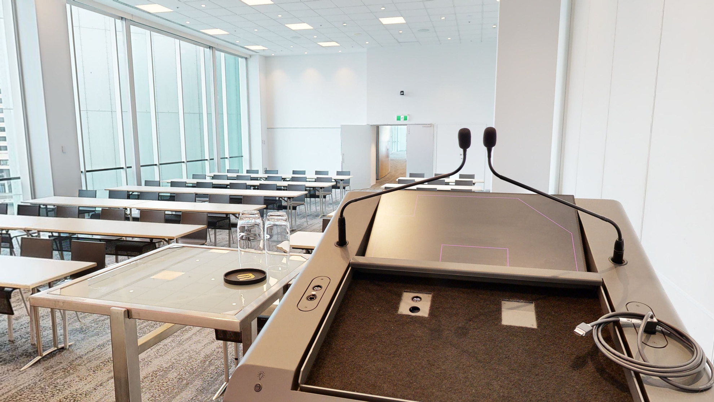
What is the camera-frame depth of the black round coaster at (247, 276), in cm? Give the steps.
Edges: (223, 276), (266, 276)
Physical size across the view ~ 18.6 cm
Size in the image = 266 - 223 = 43 px
Focal length ~ 420 px
Depth = focal length * physical size / size in the image = 420 * 18.6 / 43 = 181.7 cm
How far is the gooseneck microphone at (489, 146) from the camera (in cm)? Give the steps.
Edges: (483, 143), (623, 253)
Physical size across the view ~ 38.3 cm
Size in the image = sqrt((623 - 483)**2 + (253 - 143)**2) = 178 px
Depth = focal length * physical size / size in the image = 420 * 38.3 / 178 = 90.4 cm
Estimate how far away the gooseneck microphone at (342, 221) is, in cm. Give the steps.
Edges: (338, 229), (471, 142)
Physical size across the view ~ 37.6 cm
Size in the image = sqrt((471 - 338)**2 + (229 - 142)**2) = 159 px
Depth = focal length * physical size / size in the image = 420 * 37.6 / 159 = 99.3 cm
